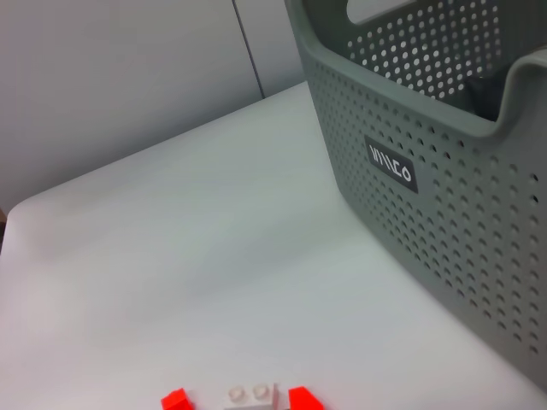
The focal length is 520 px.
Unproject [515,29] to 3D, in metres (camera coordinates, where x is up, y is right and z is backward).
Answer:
(0.168, 0.223, -0.491)

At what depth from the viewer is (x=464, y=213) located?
0.25m

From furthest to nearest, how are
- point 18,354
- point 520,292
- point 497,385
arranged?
point 18,354, point 497,385, point 520,292

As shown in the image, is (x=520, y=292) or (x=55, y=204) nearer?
(x=520, y=292)

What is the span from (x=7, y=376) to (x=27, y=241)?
0.20 metres

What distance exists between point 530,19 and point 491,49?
0.136 feet

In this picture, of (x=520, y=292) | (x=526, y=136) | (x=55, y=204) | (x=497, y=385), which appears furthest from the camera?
(x=55, y=204)

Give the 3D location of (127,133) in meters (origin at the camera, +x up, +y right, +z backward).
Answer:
(0.102, -0.205, -0.708)

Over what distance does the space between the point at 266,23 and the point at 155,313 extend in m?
0.44

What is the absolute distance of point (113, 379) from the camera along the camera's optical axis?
14.68 inches

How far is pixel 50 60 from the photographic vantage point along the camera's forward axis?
638 mm

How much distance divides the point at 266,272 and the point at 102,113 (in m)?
0.39

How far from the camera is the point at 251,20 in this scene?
27.06 inches

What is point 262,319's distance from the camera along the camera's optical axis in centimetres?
37.7

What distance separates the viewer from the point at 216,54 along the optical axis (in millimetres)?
694

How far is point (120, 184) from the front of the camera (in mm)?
627

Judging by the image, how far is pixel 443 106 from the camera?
0.23 m

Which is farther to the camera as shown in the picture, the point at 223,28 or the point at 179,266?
the point at 223,28

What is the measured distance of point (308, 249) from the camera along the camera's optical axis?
1.391 feet

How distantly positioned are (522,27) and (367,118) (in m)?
0.28

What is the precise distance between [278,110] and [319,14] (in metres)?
0.25

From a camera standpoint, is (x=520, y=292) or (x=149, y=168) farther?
(x=149, y=168)

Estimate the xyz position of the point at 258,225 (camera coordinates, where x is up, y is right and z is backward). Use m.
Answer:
(-0.016, -0.018, -0.472)
